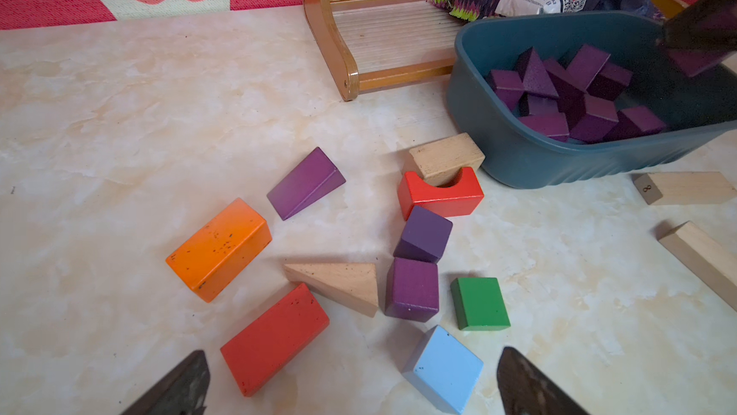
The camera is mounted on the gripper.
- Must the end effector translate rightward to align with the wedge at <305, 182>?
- No.
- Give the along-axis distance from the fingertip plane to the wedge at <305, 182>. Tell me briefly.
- 5.9in forward.
